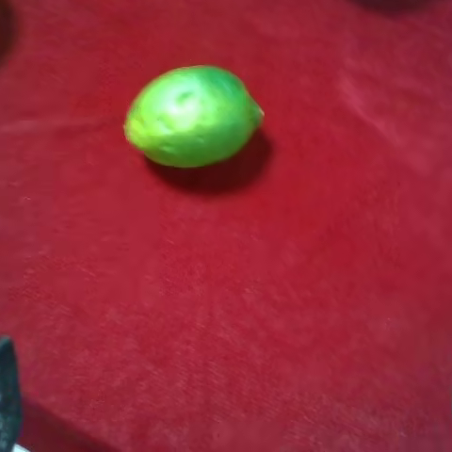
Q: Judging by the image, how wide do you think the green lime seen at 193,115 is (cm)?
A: 7.7 centimeters.
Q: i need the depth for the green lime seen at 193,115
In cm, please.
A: 35.6 centimeters.
